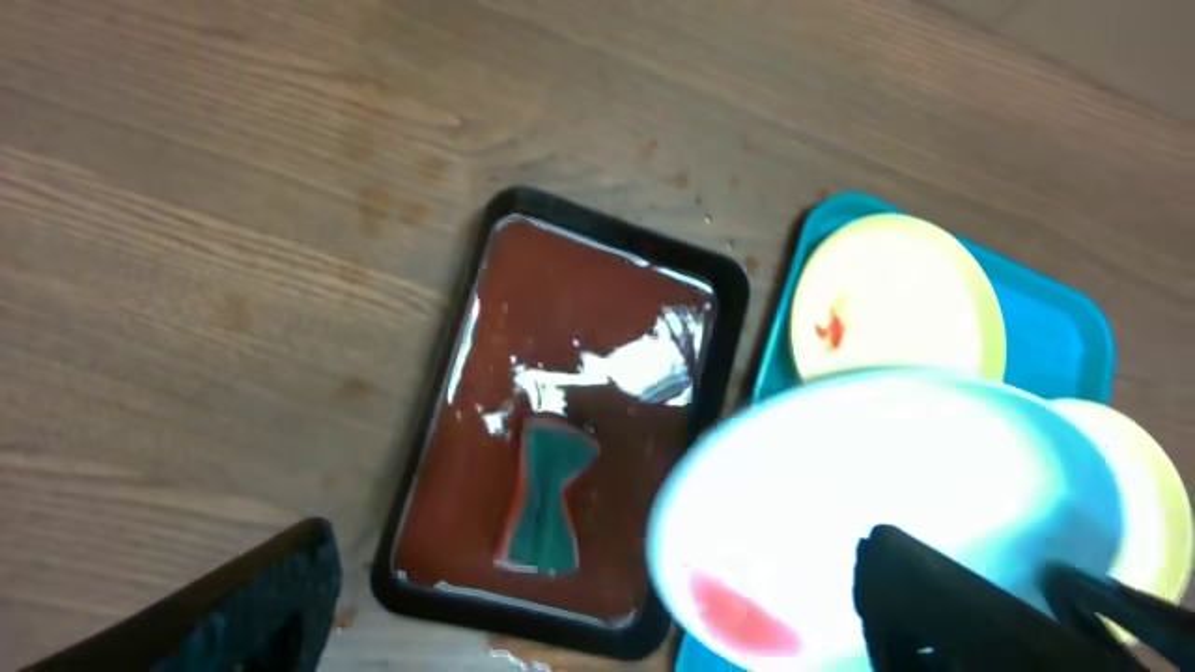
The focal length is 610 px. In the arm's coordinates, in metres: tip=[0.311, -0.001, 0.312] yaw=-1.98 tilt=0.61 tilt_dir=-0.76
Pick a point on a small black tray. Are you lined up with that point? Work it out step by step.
Small black tray: pixel (630, 482)
Spot straight below the gripper: (483, 440)
Offset right in the image ≈ 0.100 m
Offset up in the image ≈ -0.030 m
Image right, in the arm's axes = (cos(yaw), sin(yaw)) = (cos(-1.98), sin(-1.98)) = (-0.398, -0.917)
Image up, in the arm's axes = (-sin(yaw), cos(yaw)) = (0.917, -0.398)
Move = offset right · image right + offset up · image up = 0.100 · (-0.398, -0.917) + (-0.030) · (0.917, -0.398) = (-0.067, -0.080) m
Target = tip + move = (0.311, -0.001) + (-0.067, -0.080) = (0.244, -0.081) m
Distance to move = √((-0.067)² + (-0.080)²) = 0.104 m
Lined up (within 0.02 m)? 0.104 ≥ 0.02, so no
